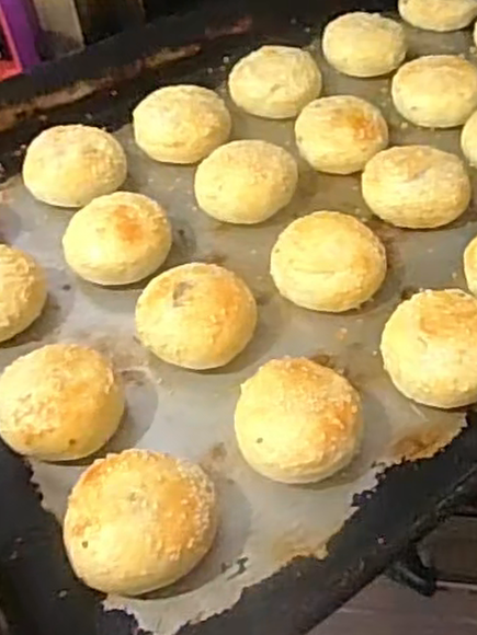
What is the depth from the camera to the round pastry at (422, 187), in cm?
46.6
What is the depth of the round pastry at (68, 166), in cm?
47.9
